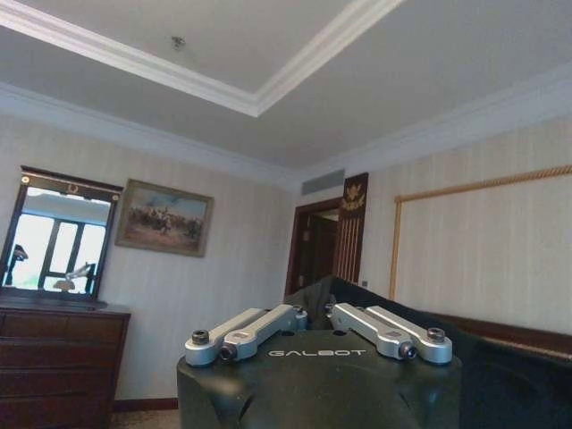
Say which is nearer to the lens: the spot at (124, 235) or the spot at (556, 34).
The spot at (556, 34)
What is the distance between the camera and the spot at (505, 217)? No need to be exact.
Around 1.9 m
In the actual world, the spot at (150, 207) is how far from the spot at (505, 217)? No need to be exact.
Around 2.8 m
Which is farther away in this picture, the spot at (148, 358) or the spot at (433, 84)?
The spot at (148, 358)
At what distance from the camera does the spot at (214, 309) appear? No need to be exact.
Around 3.4 m
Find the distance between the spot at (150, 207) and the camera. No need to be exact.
Around 3.2 m
